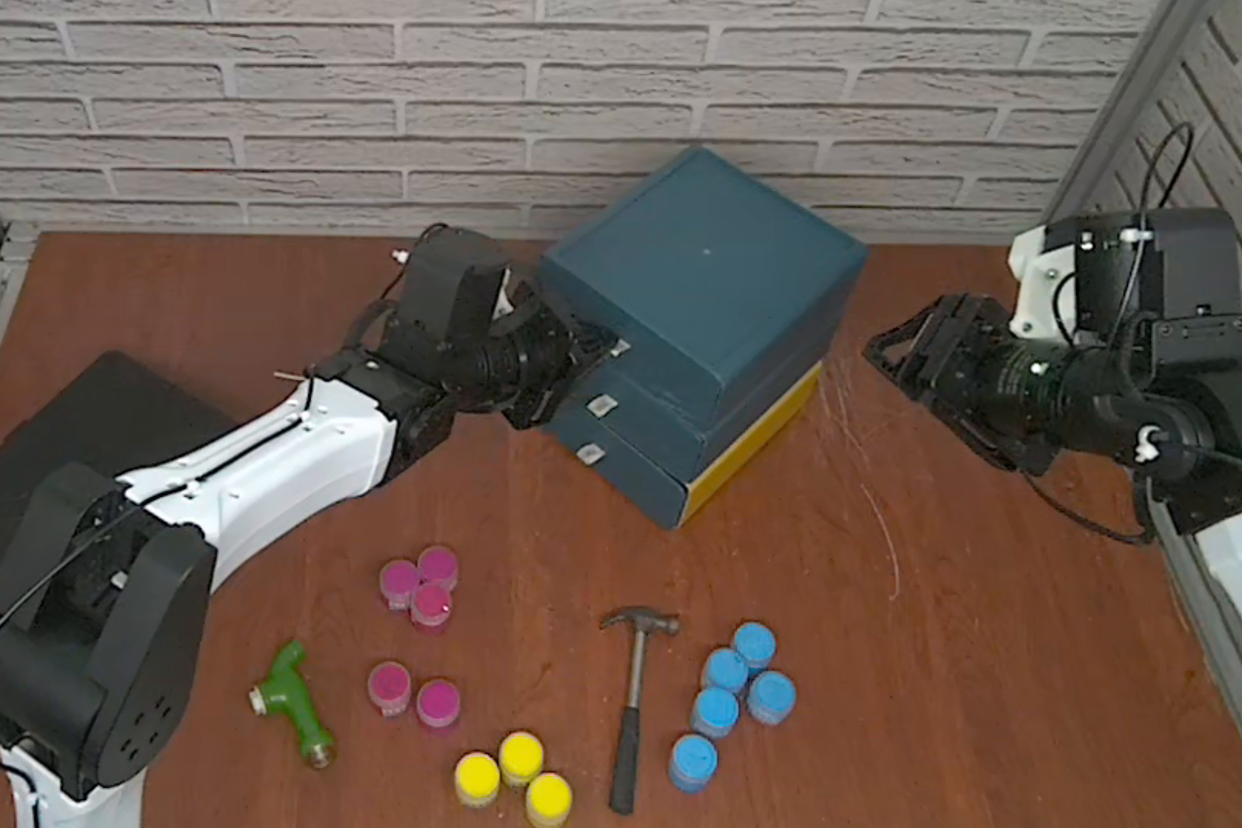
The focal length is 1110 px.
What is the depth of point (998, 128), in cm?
115.9
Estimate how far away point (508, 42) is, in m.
1.086
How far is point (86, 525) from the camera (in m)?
0.514
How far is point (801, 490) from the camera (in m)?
1.032
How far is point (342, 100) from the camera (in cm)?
113.5
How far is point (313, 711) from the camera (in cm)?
88.8
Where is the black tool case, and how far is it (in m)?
(50, 434), 1.013 m
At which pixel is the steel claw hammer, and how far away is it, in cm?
(641, 621), 93.4 cm
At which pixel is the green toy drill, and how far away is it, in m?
(285, 693), 0.888 m
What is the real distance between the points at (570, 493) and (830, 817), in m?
0.337
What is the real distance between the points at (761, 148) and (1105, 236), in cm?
66.6
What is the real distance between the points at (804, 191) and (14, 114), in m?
0.836
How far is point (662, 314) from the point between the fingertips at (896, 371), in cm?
19.3
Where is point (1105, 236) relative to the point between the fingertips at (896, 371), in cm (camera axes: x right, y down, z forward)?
2.7, -7.0, -19.2
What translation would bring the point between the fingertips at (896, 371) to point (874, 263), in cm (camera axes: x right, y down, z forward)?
5.8, -8.5, 19.5
